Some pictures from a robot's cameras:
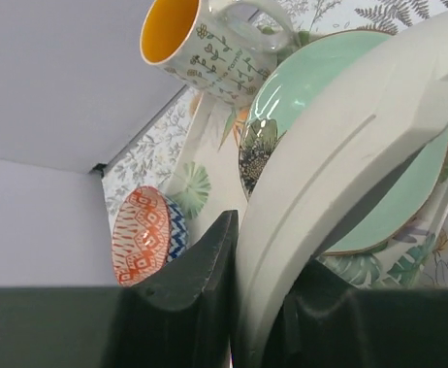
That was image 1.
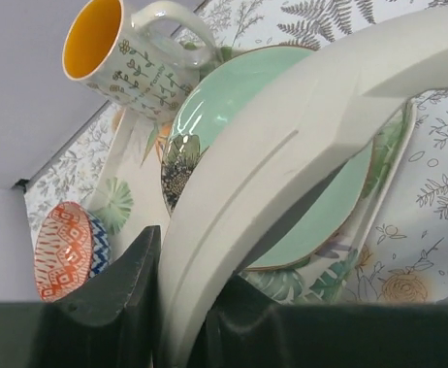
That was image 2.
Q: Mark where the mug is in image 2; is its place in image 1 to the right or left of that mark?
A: right
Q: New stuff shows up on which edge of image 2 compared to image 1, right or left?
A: right
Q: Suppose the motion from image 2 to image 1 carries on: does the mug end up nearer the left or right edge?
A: right
